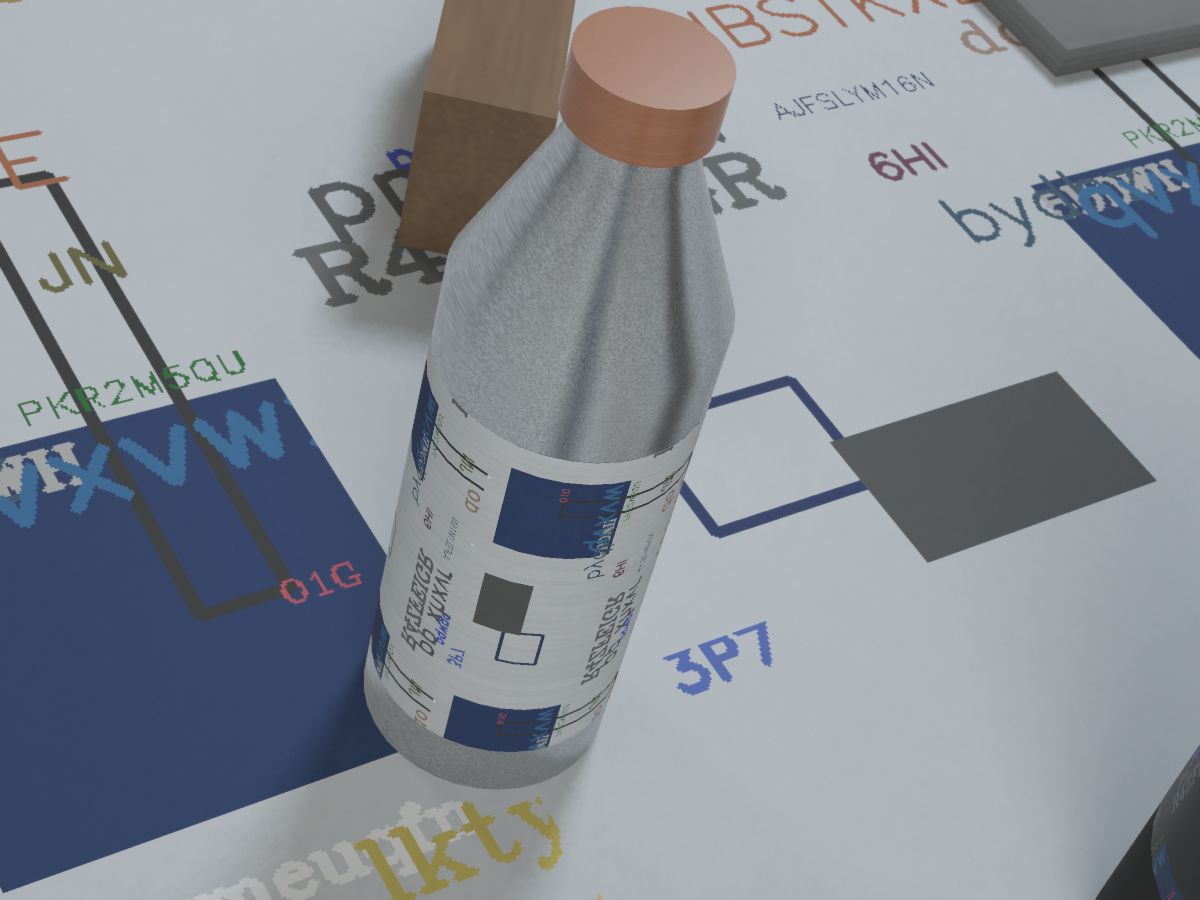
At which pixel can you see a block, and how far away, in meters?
(482, 110), 0.578 meters

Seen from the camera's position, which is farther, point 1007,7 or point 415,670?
point 1007,7

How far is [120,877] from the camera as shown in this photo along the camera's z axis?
1.496 feet

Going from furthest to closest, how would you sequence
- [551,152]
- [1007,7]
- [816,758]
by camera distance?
1. [1007,7]
2. [816,758]
3. [551,152]

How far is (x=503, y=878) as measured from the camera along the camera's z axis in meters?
0.475

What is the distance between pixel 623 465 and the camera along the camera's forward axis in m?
0.415

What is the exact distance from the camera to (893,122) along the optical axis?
0.705 metres

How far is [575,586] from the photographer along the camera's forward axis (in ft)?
1.445

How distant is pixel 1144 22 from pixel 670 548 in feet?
1.105

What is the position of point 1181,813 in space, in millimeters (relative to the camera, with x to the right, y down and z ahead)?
(123, 77, 453)

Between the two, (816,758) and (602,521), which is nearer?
(602,521)

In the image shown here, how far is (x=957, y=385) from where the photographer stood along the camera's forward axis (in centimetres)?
62.1

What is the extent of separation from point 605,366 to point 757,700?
0.154 metres

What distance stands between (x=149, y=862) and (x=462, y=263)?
0.152 meters

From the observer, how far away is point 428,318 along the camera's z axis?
23.42 inches

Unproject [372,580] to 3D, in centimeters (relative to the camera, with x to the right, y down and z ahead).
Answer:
(-5.6, 3.2, 52.6)

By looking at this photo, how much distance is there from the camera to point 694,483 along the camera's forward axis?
0.572 m

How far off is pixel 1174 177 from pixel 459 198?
0.260 metres
